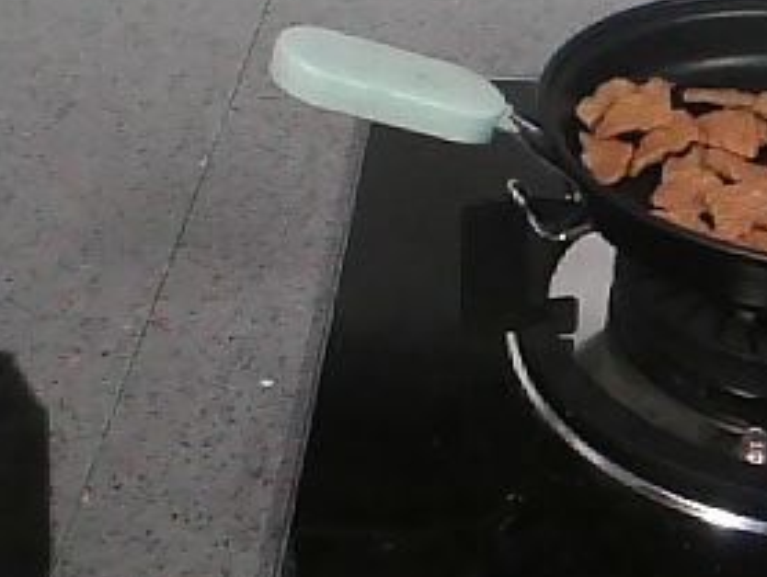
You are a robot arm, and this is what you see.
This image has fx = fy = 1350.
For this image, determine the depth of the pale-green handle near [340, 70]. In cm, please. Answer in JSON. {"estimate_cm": 35.4}
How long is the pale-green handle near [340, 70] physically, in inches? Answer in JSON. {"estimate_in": 2.5}
